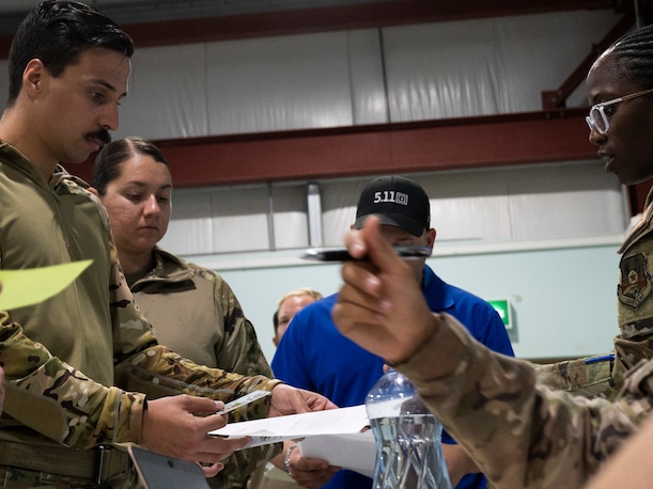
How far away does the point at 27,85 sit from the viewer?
2.62 m

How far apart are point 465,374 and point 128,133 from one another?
8.33m

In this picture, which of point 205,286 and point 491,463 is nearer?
point 491,463

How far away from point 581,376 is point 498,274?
15.4 feet

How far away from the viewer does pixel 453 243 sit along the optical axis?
7826 mm

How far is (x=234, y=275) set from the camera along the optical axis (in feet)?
26.0

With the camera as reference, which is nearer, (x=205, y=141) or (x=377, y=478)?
(x=377, y=478)

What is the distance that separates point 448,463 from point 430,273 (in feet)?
2.80

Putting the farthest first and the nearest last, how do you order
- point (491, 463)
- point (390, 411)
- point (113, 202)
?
1. point (113, 202)
2. point (390, 411)
3. point (491, 463)

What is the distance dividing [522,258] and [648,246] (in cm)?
533

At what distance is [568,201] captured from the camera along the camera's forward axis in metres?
8.92

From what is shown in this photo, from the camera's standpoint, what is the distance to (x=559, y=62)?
9043 mm

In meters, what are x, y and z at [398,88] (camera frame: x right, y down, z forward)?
(0.50, -1.12, 9.15)

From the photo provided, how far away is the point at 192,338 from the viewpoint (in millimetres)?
3737

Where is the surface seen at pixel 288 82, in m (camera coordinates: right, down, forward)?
(-0.28, -1.17, 9.17)

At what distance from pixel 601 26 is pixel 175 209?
127 inches

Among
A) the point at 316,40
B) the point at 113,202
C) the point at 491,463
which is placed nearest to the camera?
the point at 491,463

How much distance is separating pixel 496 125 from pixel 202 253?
7.03 ft

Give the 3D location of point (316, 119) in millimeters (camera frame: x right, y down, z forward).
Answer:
(-73, -899, 9113)

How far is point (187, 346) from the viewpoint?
3.73 metres

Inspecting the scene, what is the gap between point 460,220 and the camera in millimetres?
8869

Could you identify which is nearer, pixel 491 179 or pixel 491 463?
pixel 491 463

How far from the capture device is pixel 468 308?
3.47 m
